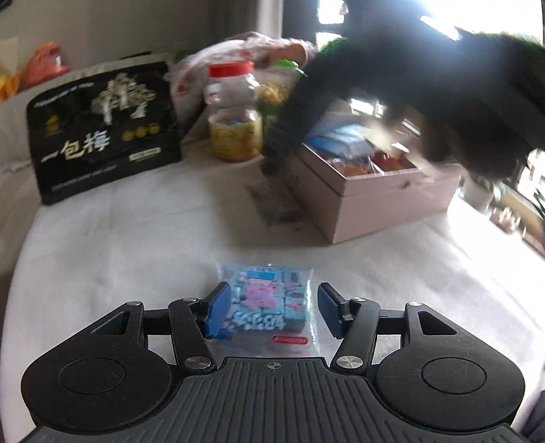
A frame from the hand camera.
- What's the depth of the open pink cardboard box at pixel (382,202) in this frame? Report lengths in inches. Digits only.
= 8.9
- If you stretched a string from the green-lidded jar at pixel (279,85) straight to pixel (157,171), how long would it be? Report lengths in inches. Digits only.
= 9.1
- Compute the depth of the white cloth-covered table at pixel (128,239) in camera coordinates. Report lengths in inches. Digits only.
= 9.0
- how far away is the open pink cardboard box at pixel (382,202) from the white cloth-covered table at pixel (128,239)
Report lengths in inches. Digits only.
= 9.9
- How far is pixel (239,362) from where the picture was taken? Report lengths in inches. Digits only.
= 2.4
